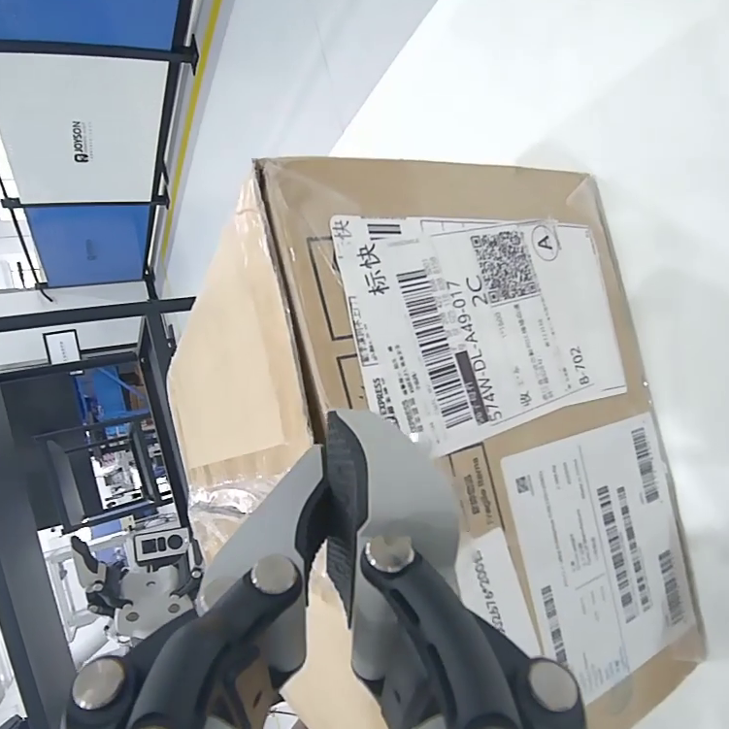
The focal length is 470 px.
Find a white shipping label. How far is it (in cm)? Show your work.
Position in the image: (590, 502)
Edge pixels: (574, 437), (633, 670)
Size in pixels = sqrt((633 - 574)**2 + (670 - 437)**2) = 240 px
Actual size ~ 10.4 cm
Distance = focal length * actual size / size in pixels = 470 * 10.4 / 240 = 20.4 cm
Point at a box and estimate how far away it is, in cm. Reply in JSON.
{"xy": [461, 303], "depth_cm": 17.4}
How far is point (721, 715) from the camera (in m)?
0.219
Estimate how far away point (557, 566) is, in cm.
18.4
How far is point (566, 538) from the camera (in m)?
0.187
